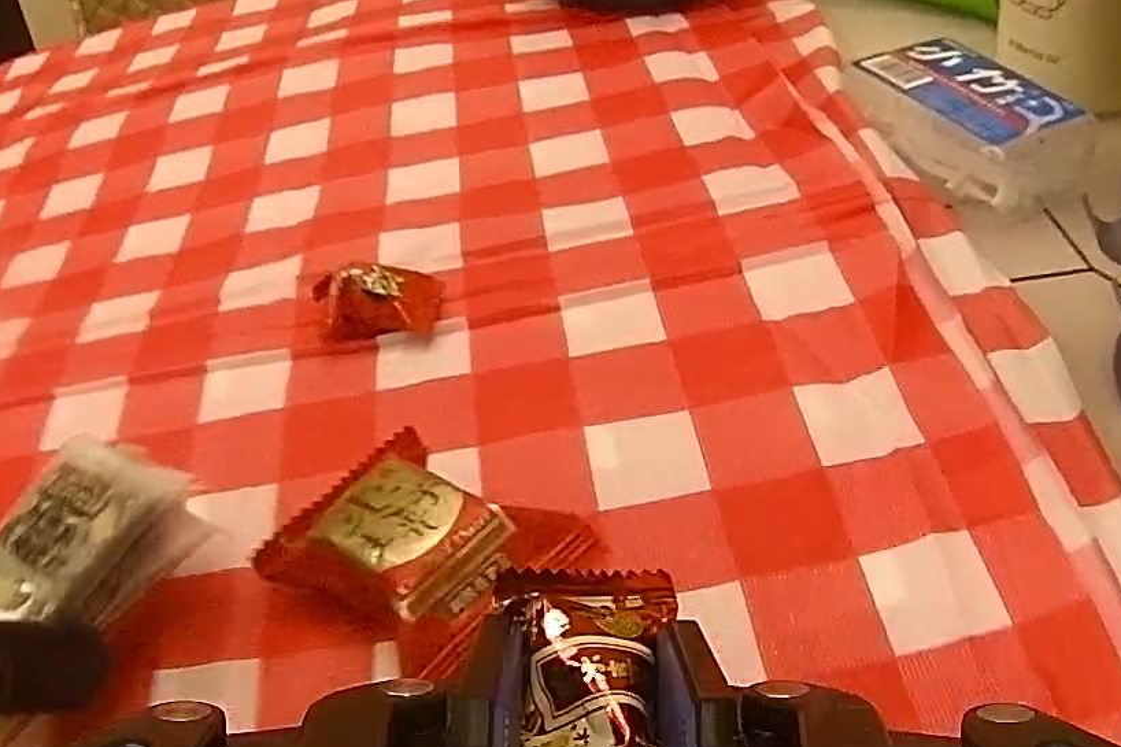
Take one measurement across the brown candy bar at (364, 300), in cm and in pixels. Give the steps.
Physical span ≈ 3.9 cm
Endpoints: (317, 303), (442, 296)
Span in pixels = sqrt((442 - 317)^2 + (303 - 296)^2) = 125 px
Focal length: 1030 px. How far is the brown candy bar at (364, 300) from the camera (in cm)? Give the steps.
Distance from the camera = focal length * physical span / span in pixels = 1030 * 3.9 / 125 = 32.1 cm
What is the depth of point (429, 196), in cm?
36.9
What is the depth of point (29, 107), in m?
0.53
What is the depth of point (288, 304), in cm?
32.6
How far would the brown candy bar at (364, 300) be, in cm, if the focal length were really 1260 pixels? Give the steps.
Distance from the camera = focal length * physical span / span in pixels = 1260 * 3.9 / 125 = 39.3 cm
